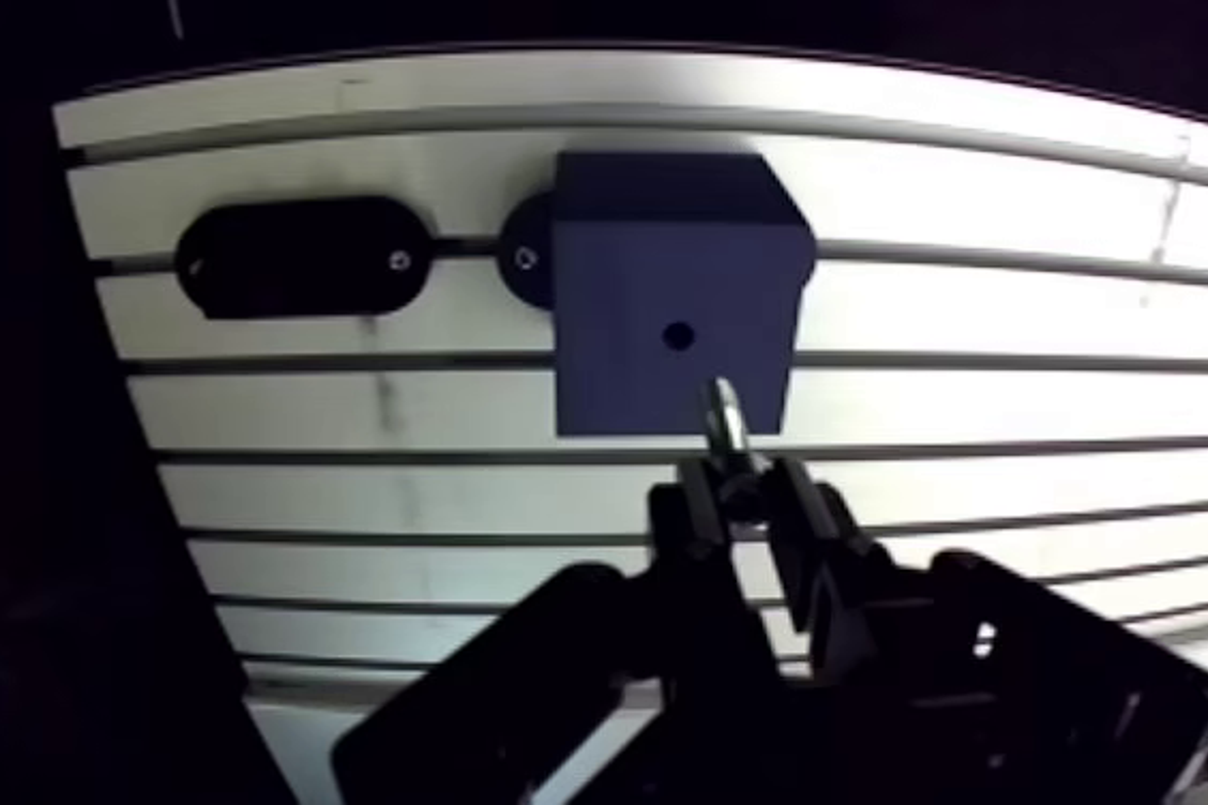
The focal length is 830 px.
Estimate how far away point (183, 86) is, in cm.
25.9
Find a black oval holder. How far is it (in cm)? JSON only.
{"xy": [303, 253], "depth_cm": 28.9}
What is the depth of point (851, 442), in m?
0.36
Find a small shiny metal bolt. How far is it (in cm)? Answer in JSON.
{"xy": [725, 414], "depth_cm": 19.9}
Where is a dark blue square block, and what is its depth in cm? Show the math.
Pixel: (645, 245)
Opposite edges: (555, 293), (799, 293)
Apparent size = 799 − 555 = 244 px
True size ≈ 7.3 cm
Distance from the camera = focal length × true size / apparent size = 830 × 7.3 / 244 = 24.8 cm
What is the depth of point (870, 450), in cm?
36.6
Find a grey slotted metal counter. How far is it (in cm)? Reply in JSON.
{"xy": [1018, 300], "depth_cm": 31.9}
